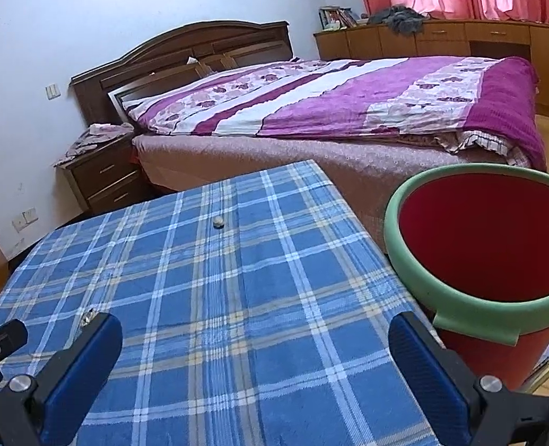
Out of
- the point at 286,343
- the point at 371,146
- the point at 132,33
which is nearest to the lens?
the point at 286,343

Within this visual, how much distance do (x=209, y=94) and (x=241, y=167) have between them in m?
1.062

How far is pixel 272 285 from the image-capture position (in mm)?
312

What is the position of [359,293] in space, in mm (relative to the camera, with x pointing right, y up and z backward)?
(75, -62, -277)

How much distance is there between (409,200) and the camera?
0.346 m

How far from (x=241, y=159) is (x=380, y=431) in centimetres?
104.2

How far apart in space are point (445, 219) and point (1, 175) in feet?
7.163

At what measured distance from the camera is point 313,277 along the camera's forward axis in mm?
311

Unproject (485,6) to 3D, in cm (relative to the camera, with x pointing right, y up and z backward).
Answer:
(199.6, 198.3, -202.8)

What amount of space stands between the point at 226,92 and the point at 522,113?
1.737 meters

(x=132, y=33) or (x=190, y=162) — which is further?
(x=132, y=33)

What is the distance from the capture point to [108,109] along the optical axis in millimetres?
1871

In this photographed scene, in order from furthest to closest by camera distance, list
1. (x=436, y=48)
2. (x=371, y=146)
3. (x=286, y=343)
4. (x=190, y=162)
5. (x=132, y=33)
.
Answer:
(x=436, y=48) → (x=132, y=33) → (x=190, y=162) → (x=371, y=146) → (x=286, y=343)

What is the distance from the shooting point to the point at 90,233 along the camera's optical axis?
0.518 m

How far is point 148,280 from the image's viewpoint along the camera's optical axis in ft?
1.183

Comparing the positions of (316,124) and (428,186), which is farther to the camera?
(316,124)

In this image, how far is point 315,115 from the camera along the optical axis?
99.6 centimetres

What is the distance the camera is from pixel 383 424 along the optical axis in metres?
0.170

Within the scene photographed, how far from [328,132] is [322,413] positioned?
844mm

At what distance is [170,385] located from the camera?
22.9 cm

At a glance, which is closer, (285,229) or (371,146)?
(285,229)

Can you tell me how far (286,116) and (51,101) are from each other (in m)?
1.589

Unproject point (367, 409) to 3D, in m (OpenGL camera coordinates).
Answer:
(0.063, -0.122, -0.183)
